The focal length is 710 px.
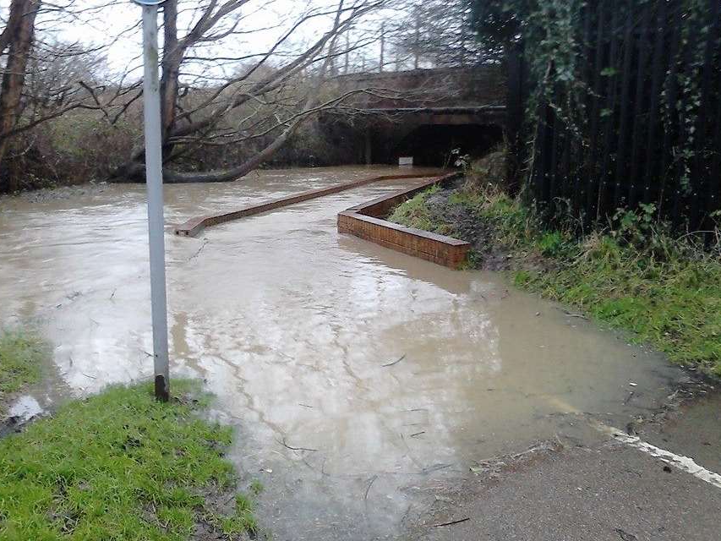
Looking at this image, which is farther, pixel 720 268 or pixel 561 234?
pixel 561 234

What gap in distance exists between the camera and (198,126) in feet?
67.3

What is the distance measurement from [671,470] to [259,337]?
3.39 metres

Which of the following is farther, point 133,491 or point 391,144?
point 391,144

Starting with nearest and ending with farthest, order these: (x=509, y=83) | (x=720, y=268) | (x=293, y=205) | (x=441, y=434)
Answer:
1. (x=441, y=434)
2. (x=720, y=268)
3. (x=509, y=83)
4. (x=293, y=205)

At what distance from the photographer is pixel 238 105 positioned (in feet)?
66.7

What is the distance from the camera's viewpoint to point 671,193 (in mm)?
7177

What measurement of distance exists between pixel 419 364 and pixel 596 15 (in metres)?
4.64

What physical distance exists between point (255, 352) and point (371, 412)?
1442 millimetres

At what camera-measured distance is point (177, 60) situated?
1716 centimetres

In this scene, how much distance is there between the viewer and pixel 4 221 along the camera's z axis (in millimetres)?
13121

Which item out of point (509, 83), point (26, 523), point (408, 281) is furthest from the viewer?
point (509, 83)

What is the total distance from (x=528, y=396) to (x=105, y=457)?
2.75m

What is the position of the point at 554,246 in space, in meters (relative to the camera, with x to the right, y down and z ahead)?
(2.21, -0.27, 8.08)

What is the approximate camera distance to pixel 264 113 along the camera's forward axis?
2380 centimetres

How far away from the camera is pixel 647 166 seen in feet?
23.8

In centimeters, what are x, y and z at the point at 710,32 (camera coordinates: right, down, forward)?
(327, -222, 665)

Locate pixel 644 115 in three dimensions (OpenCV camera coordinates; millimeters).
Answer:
(2919, -1594, 7311)

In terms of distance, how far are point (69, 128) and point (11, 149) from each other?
2.92 meters

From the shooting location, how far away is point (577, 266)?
748cm

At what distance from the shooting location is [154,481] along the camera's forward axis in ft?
10.9

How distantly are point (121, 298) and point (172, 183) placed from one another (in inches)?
568
